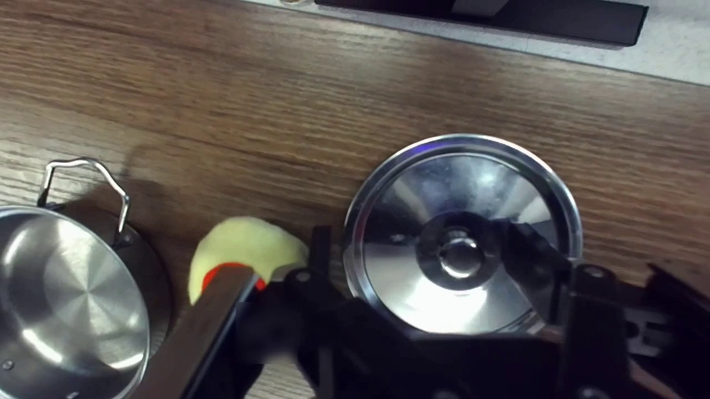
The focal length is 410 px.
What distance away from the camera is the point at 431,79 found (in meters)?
0.160

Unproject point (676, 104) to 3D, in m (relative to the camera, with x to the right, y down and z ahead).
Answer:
(0.119, -0.036, 0.151)

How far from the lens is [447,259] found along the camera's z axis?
6.49 inches

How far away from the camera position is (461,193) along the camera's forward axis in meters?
0.162

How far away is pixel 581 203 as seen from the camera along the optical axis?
0.159 metres

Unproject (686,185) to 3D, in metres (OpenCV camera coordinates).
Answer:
(0.125, -0.006, 0.154)

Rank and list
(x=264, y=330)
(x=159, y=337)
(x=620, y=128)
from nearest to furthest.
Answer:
(x=264, y=330) → (x=620, y=128) → (x=159, y=337)

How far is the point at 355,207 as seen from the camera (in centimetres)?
16.8

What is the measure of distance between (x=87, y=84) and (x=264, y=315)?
0.142 metres

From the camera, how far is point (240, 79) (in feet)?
0.549

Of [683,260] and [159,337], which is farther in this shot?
[159,337]

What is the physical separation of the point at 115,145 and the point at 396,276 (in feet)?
0.441

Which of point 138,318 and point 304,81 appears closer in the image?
point 304,81

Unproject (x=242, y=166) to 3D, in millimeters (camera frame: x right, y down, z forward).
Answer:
(-48, -14, 173)

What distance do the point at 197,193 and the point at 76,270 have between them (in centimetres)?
7.8

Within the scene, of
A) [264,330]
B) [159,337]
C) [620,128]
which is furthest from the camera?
[159,337]

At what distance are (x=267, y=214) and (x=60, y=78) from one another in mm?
106

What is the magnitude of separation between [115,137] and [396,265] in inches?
5.26

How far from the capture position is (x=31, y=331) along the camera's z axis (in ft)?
0.666

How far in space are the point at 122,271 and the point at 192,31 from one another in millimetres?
114

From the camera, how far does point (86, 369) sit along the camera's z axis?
0.201 meters

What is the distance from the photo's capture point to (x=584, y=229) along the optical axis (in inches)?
6.32
